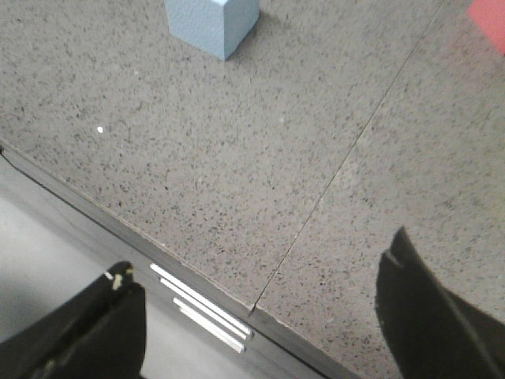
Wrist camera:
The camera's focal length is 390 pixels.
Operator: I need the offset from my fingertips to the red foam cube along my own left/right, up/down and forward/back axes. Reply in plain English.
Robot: Estimate: 0.222 meters right, 0.089 meters up and 0.313 meters forward.
